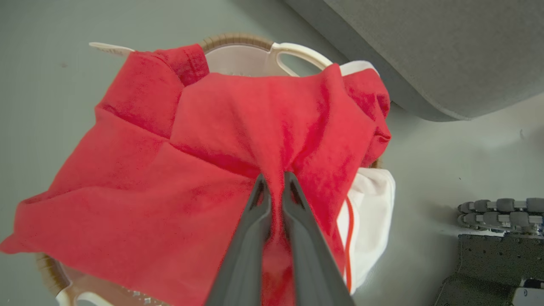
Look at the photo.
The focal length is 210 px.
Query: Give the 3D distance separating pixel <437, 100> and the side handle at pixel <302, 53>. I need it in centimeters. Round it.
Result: I get 25 cm.
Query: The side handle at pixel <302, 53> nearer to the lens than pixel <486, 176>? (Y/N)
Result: Y
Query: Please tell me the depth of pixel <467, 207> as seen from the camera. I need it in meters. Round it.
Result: Around 0.38 m.
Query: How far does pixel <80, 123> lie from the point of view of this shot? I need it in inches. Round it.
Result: About 12 in.
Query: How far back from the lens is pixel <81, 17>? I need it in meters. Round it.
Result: Around 0.35 m.
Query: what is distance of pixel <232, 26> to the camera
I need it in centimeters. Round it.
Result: Pixel <232, 26> sits about 40 cm away.
